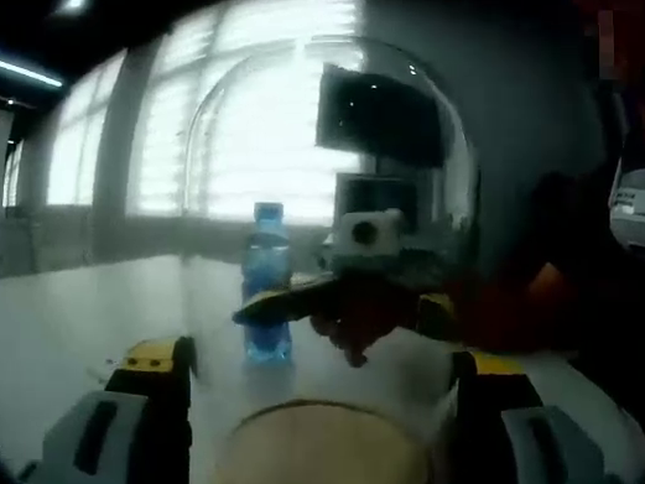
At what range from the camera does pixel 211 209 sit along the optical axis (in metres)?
1.409

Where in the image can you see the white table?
[40,329]

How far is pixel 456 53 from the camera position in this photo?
108.2cm

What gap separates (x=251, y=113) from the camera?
1.351m

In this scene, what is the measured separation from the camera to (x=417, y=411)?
0.232m

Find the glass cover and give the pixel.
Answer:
[329,193]

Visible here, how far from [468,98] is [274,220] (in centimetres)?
136.0

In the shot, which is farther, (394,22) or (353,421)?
(394,22)

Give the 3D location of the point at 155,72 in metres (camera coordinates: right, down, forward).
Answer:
(-1.438, -1.419, 1.533)

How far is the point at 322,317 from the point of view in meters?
0.252

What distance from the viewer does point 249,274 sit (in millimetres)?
309

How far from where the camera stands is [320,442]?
16.8 cm

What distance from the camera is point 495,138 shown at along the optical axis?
106.7 centimetres

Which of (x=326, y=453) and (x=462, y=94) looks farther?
(x=462, y=94)

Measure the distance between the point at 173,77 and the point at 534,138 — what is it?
2.476 meters

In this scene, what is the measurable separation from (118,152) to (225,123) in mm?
1185

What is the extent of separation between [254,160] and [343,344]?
1291mm

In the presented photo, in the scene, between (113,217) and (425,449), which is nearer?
(425,449)

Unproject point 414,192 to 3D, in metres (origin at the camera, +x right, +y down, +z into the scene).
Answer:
(0.386, -0.208, 1.045)
